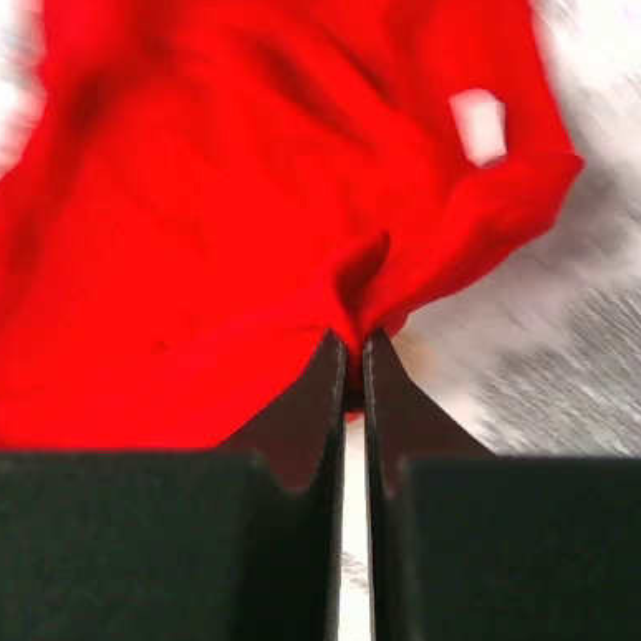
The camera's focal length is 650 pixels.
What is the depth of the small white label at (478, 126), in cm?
25.4
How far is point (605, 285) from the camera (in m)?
0.226
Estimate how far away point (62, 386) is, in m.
0.408
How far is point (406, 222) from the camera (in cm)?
26.3
